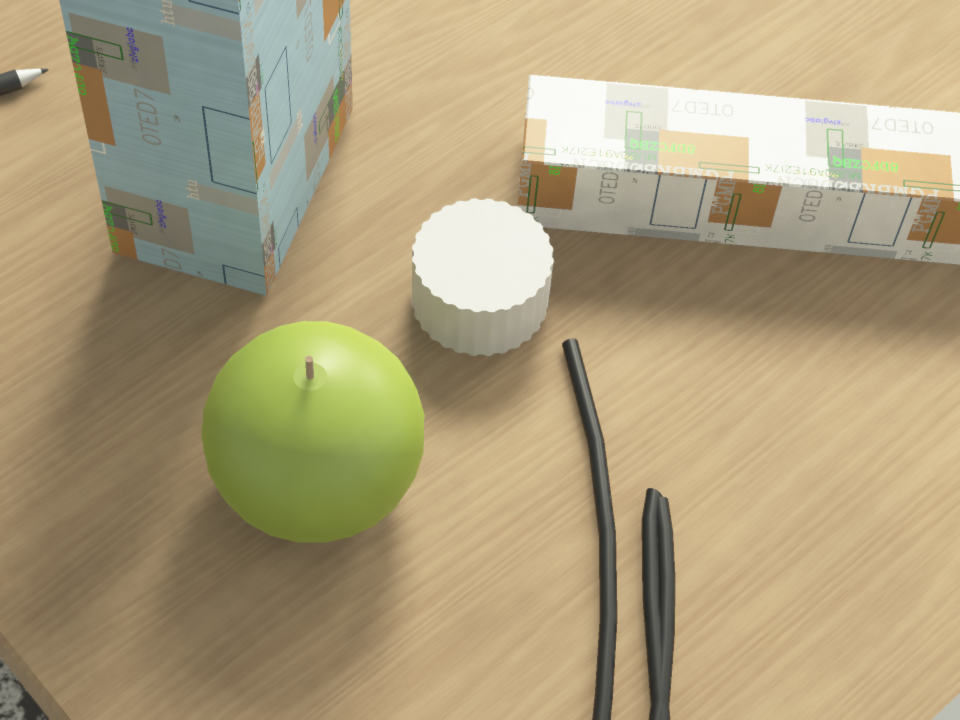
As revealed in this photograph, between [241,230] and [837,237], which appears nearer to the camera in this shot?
[241,230]

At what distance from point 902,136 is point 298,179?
228 millimetres

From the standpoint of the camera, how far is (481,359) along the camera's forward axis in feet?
2.212

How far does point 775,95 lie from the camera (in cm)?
75.2

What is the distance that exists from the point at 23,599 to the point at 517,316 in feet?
0.650

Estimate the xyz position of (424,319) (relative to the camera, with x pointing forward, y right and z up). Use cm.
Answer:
(67.4, -2.0, 1.5)

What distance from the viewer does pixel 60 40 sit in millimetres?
752

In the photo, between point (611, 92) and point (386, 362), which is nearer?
point (386, 362)

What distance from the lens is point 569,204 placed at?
695 millimetres

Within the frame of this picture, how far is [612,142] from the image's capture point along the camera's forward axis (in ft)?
2.241

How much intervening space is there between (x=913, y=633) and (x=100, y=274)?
0.323 metres

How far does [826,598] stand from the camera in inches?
24.66

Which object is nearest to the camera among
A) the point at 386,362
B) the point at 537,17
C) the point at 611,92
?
the point at 386,362

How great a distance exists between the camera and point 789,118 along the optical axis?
69.3 centimetres

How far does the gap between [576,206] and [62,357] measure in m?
0.200

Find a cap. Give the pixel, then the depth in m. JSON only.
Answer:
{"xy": [481, 276], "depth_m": 0.660}

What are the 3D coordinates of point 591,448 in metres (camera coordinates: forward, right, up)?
(0.649, 0.040, -0.031)

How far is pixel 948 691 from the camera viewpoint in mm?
609
